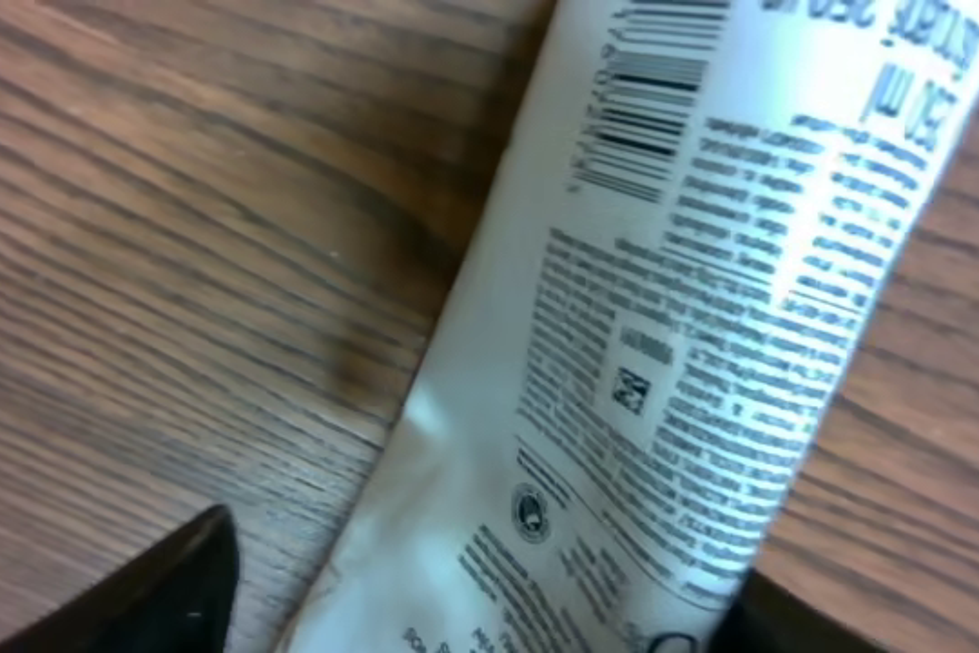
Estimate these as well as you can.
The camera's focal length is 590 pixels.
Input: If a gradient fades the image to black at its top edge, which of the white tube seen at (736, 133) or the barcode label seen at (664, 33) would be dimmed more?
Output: the barcode label
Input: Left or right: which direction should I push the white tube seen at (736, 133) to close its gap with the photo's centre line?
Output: left
